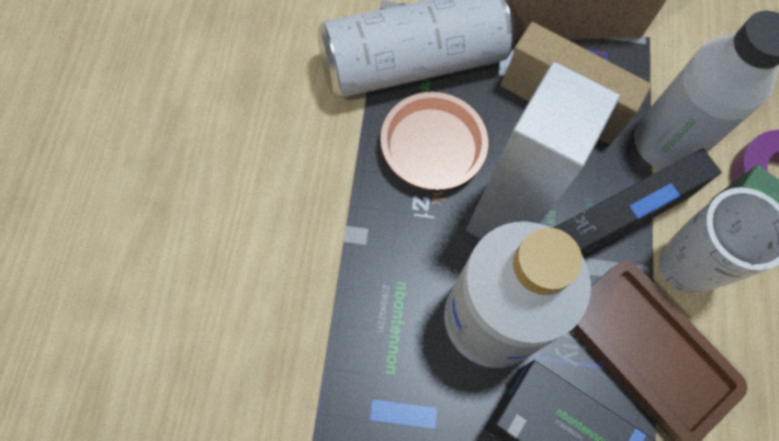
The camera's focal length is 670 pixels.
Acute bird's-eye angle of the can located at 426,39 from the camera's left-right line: 16 degrees
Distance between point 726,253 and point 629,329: 8.4 centimeters
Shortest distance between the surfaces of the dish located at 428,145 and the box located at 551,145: 1.2 centimeters
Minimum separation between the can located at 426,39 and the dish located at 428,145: 1.1 centimeters
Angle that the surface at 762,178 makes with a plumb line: 90 degrees
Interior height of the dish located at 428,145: 1.2 centimeters
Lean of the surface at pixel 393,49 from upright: 53 degrees
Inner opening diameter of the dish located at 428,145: 6.7 centimeters
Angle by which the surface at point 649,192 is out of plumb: 90 degrees
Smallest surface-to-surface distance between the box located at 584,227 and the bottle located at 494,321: 1.3 centimeters
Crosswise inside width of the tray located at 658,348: 4.5 centimeters
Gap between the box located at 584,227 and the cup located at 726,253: 1.5 centimeters
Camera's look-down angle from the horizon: 70 degrees
